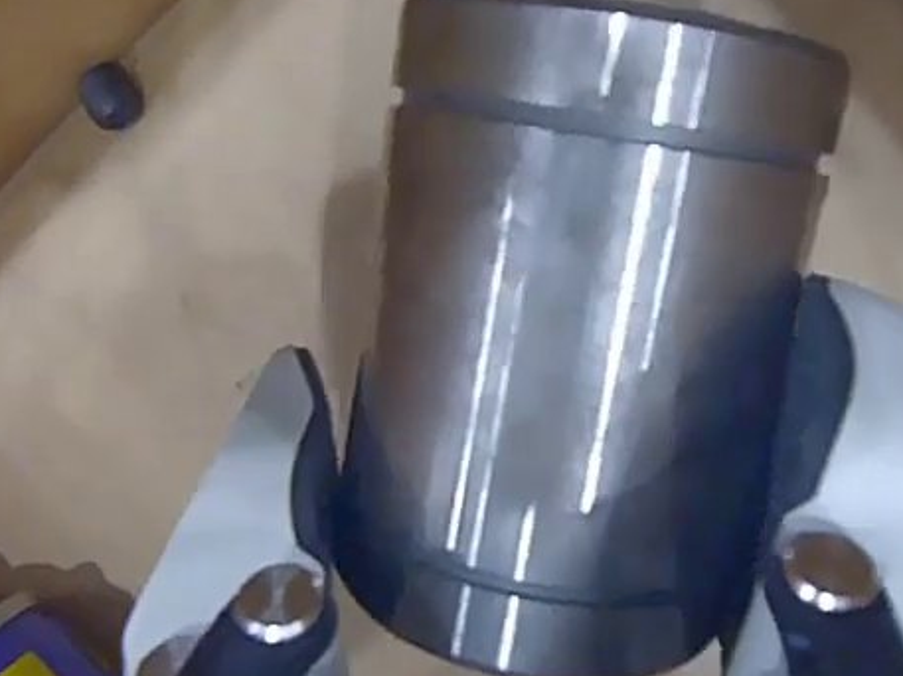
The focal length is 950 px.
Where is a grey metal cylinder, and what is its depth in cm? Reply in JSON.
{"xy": [601, 182], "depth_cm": 9.0}
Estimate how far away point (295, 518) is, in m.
0.100
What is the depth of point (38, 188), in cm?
15.2
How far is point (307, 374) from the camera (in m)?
0.116
